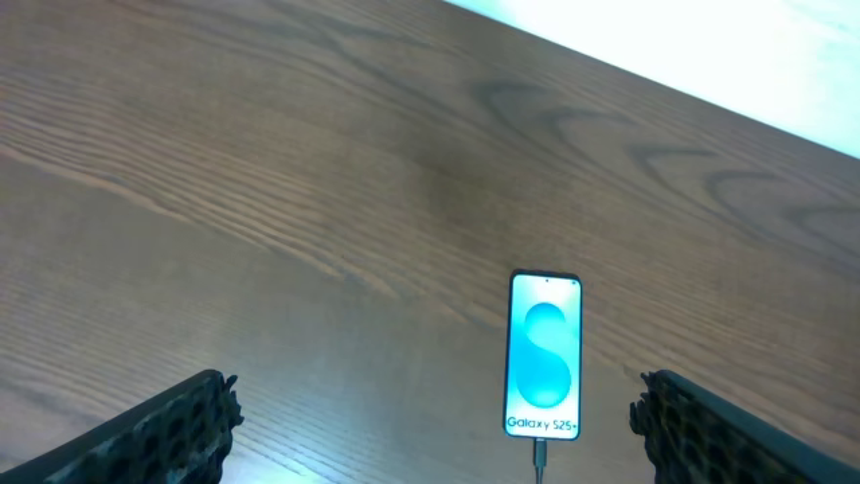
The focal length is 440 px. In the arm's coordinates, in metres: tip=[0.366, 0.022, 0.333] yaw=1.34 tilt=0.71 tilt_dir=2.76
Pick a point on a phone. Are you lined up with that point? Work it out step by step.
Phone: at (544, 303)
Where the gripper would land if lowered vertically: (385, 362)
Offset right in the image ≈ 0.159 m
Offset up in the image ≈ 0.059 m
Image right, in the arm's axes = (cos(yaw), sin(yaw)) = (cos(1.34), sin(1.34)) = (0.229, 0.973)
Image up, in the arm's axes = (-sin(yaw), cos(yaw)) = (-0.973, 0.229)
Move = offset right × image right + offset up × image up = 0.159 × (0.229, 0.973) + 0.059 × (-0.973, 0.229) = (-0.021, 0.168) m
Goal = tip + move = (0.366, 0.022) + (-0.021, 0.168) = (0.345, 0.190) m
Length of the move = √((-0.021)² + 0.168²) = 0.169 m
Lined up (within 0.02 m)? 0.169 ≥ 0.02, so no
